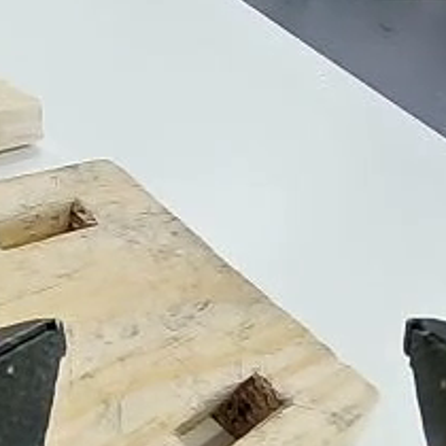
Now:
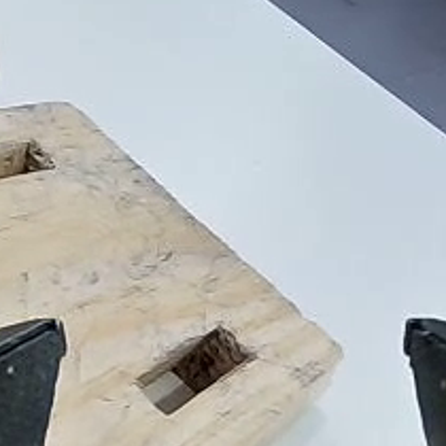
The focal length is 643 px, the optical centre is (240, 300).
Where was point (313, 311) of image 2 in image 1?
[347, 355]
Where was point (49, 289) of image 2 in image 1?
[92, 344]
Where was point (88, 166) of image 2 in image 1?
[128, 221]
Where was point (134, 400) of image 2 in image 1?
out of view
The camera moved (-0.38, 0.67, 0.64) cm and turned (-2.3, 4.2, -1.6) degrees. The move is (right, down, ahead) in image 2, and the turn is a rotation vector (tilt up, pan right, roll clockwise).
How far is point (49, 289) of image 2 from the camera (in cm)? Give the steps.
In image 1: (92, 344)
Lens distortion: small
With the camera's turn undone = (92, 344) rotated by (2.3, -4.2, 1.6) degrees = (41, 314)
Parallax in y = 314 - 289 = 25 px
Pixels from centre = 314 - 300 = 14 px
Depth = (focal length * move down - pixels from centre * move ahead) / parallax = (643 * 0.67 - 14 * 0.64) / 25 = (430.81 - 8.96) / 25 = 421.85 / 25 = 16.9 cm
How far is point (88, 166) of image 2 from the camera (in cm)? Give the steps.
In image 1: (128, 221)
Lens distortion: small
With the camera's turn undone = (128, 221) rotated by (2.3, -4.2, 1.6) degrees = (81, 189)
Parallax in y = 189 - 166 = 23 px
Pixels from centre = 189 - 300 = -111 px
Depth = (focal length * move down - pixels from centre * move ahead) / parallax = (643 * 0.67 - (-111) * 0.64) / 23 = (430.81 - (-71.04)) / 23 = 501.85 / 23 = 21.8 cm
